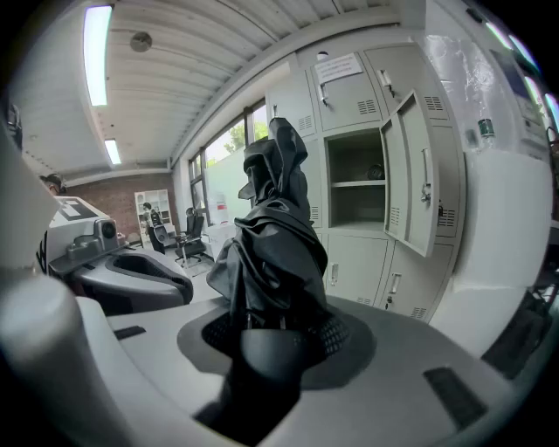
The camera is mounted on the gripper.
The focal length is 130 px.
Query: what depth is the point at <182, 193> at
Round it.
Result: 10 feet.
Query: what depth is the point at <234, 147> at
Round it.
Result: 7 feet.
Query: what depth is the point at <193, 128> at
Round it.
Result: 7 feet.
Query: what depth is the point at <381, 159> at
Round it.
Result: 2 feet.
